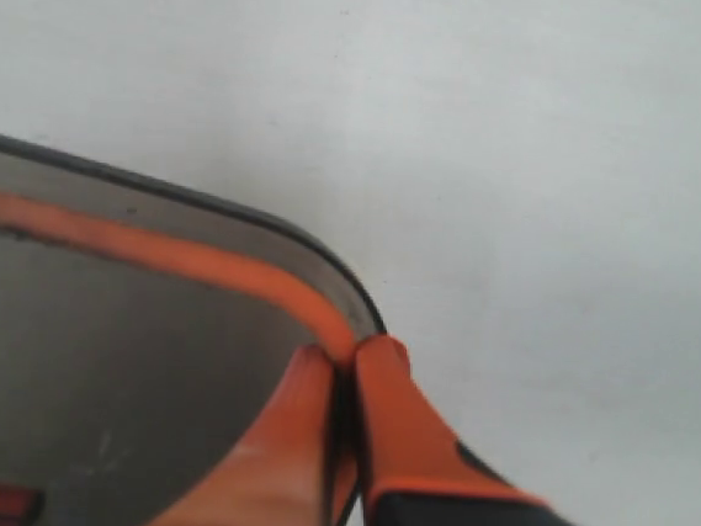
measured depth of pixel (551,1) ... 18 cm
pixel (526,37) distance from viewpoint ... 18 cm
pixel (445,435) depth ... 8 cm
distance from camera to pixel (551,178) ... 19 cm
